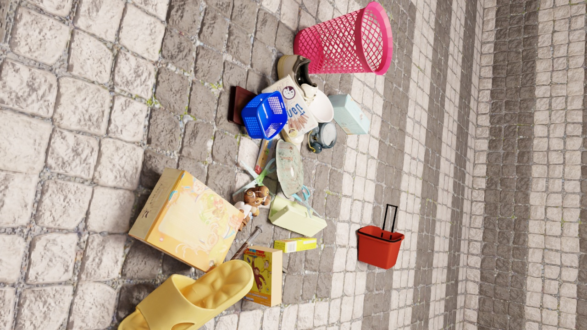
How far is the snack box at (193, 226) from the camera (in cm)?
83.4
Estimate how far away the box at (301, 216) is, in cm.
115.1
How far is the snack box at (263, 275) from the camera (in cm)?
101.1
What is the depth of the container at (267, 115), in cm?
100.7
